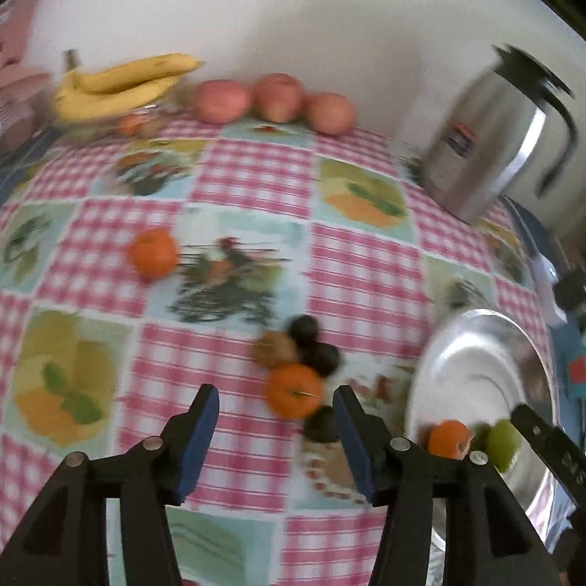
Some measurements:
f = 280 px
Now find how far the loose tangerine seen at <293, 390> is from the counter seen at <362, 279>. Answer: 0.12 meters.
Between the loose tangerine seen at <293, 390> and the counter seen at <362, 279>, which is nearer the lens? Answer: The loose tangerine.
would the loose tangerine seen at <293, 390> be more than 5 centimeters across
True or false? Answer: False.
